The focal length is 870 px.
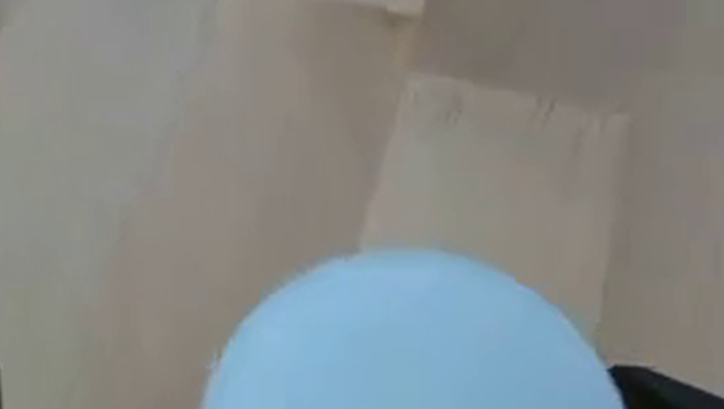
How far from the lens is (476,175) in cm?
18.2

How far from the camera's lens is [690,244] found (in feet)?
0.58

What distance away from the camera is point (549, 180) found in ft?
0.60

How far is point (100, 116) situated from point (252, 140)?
34 millimetres

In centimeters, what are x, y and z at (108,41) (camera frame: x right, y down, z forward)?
(-5.9, -3.8, 19.5)

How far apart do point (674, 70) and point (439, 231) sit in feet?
0.21

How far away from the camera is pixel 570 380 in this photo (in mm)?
93

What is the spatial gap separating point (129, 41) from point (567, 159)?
9.9 centimetres

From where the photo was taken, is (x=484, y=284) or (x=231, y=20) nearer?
(x=484, y=284)

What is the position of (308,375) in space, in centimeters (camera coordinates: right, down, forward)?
(-0.6, 1.8, 9.1)

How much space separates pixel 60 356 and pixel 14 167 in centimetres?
4.6

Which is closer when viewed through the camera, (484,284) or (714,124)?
(484,284)

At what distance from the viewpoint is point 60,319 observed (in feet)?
0.53

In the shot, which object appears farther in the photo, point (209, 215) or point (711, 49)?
point (711, 49)

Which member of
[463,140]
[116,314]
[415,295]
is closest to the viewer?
[415,295]

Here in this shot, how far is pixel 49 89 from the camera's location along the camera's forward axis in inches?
7.39

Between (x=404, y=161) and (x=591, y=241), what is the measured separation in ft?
0.13

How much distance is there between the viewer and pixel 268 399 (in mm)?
89

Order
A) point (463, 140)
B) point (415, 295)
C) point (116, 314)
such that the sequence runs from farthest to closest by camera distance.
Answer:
point (463, 140)
point (116, 314)
point (415, 295)

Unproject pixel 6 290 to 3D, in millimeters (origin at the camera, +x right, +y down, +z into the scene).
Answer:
(-71, 17, 164)

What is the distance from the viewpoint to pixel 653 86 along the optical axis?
0.640ft

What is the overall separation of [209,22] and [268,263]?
2.47 inches

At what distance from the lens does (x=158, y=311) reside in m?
0.16
